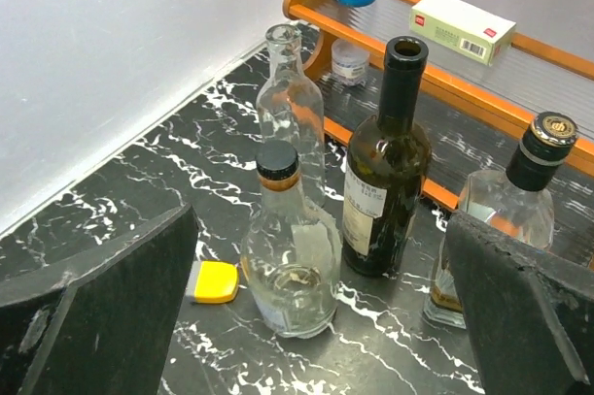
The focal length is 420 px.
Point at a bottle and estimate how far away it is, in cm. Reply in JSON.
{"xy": [388, 152], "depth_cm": 34.3}
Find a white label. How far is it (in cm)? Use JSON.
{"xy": [365, 198], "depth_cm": 37.5}
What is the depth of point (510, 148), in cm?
61.2
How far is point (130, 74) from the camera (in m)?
0.607
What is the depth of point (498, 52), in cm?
48.8
